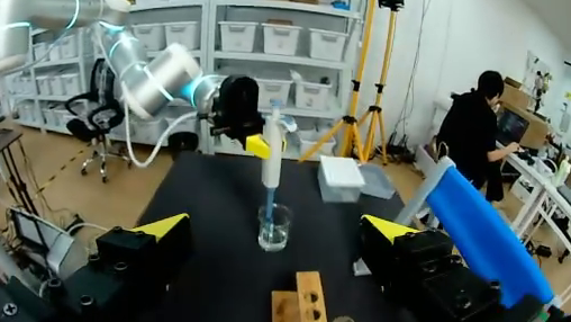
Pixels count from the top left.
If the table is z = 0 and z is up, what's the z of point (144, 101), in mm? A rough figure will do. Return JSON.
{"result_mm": 259}
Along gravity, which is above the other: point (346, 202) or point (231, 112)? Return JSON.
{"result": "point (231, 112)"}
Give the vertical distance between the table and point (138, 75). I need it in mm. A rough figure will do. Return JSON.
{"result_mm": 307}
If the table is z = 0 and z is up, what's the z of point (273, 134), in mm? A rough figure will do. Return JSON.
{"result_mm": 257}
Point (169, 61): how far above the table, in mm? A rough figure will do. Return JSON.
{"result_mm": 332}
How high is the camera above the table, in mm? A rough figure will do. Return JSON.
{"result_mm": 407}
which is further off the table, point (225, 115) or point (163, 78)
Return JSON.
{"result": "point (163, 78)"}
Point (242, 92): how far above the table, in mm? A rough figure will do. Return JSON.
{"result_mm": 291}
